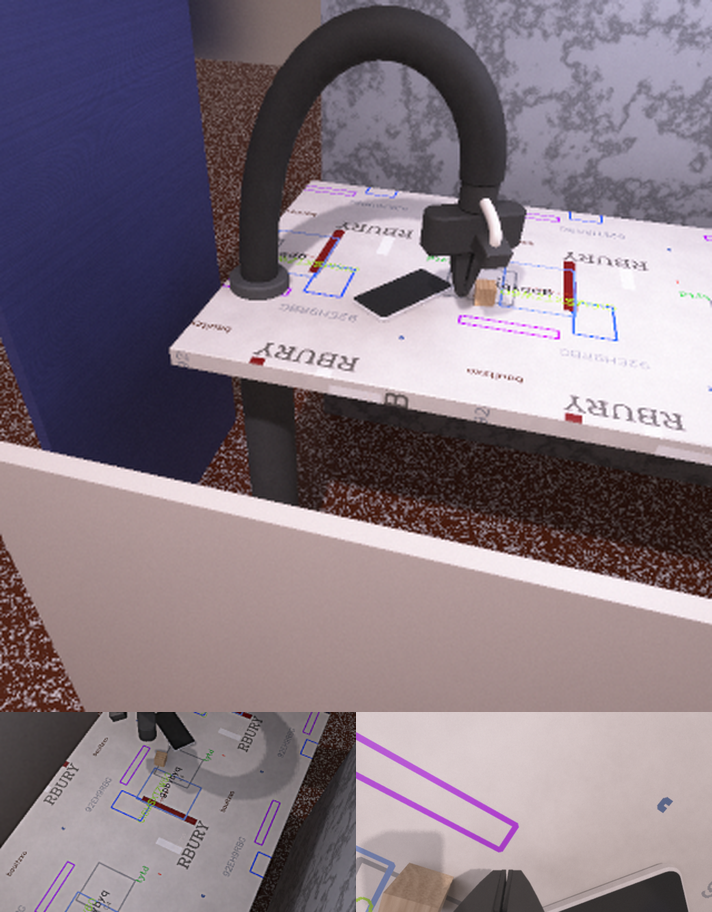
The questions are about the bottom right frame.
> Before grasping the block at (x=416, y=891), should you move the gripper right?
No.
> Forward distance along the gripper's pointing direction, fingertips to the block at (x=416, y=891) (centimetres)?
1.5
